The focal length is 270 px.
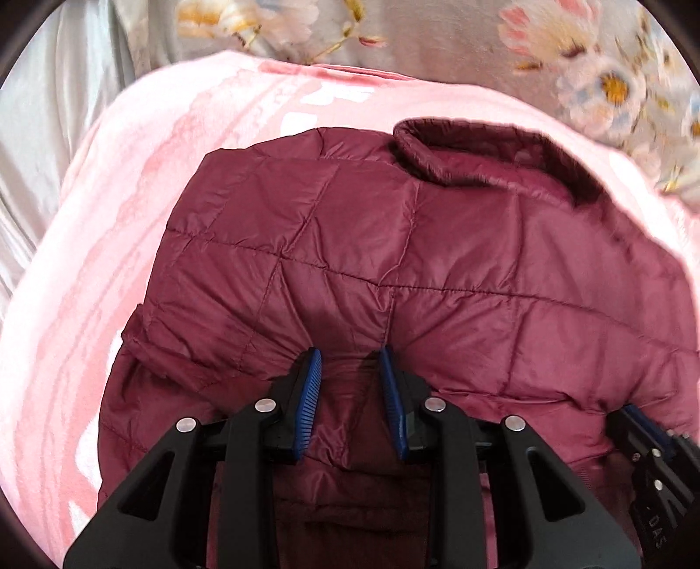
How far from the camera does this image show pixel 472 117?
0.280 metres

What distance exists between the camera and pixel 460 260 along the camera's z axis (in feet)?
0.411

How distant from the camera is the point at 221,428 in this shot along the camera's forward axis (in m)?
0.067

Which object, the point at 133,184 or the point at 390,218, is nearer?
the point at 390,218

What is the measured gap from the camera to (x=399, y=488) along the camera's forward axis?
0.272ft

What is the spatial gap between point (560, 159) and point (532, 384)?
0.251 meters

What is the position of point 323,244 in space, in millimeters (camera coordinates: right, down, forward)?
(-13, -20, 137)

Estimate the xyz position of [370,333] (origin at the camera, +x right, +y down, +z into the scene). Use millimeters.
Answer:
(9, 23, 121)

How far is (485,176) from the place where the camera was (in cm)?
22.1

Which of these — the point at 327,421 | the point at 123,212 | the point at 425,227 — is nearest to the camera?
the point at 327,421

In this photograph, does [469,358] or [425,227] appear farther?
[425,227]

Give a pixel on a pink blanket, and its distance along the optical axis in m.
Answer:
(131, 197), 0.213 m

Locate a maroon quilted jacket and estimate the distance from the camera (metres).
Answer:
(394, 263), 0.132 metres

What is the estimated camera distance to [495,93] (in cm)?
32.2

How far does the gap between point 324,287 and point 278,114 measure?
0.281 metres

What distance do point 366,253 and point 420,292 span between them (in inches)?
1.31

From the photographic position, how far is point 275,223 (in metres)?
0.144

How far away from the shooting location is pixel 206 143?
249mm

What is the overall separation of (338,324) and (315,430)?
0.049 m
